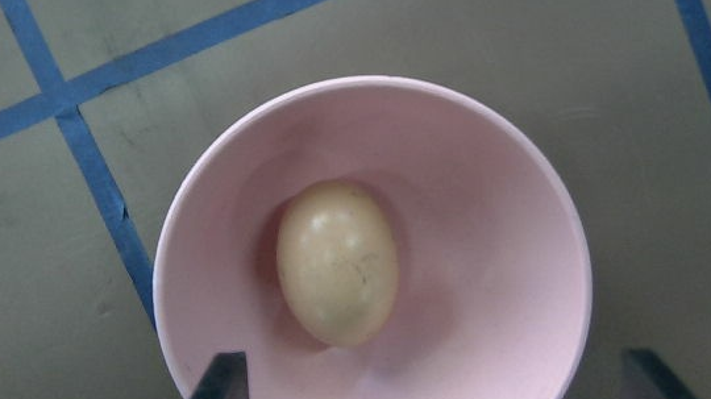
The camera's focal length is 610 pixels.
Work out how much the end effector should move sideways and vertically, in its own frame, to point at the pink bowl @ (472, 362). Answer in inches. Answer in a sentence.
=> It's 0.8 inches to the right and 1.1 inches down in the gripper's frame.
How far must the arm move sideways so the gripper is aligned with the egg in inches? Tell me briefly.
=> Around 1.1 inches to the left.
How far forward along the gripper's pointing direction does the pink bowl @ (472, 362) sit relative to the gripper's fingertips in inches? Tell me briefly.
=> About 2.3 inches, forward only.
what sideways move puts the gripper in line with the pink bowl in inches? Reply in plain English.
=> 0.8 inches to the right to line up with the pink bowl.
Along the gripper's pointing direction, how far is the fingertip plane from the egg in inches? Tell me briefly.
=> 2.1 inches in the pointing direction.
